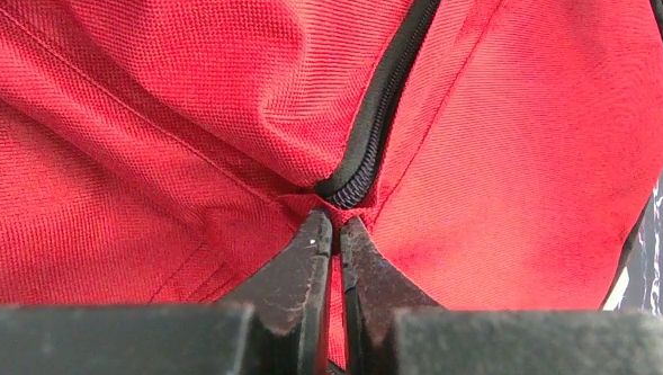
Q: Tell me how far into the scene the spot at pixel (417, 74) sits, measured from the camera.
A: 174 mm
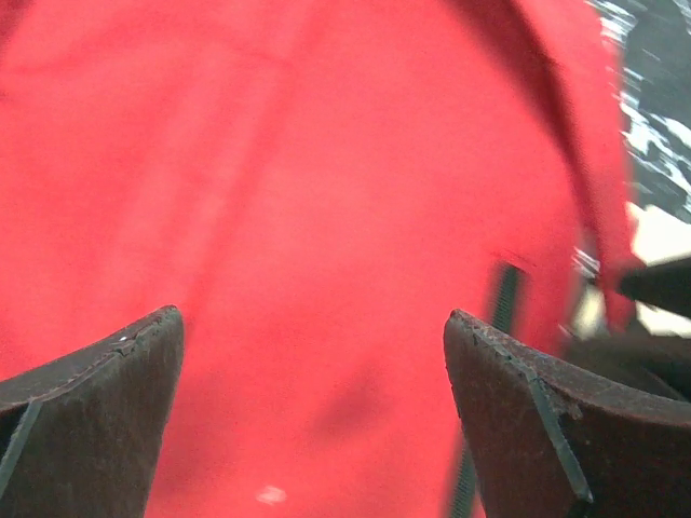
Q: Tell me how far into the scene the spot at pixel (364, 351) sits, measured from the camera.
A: 199 mm
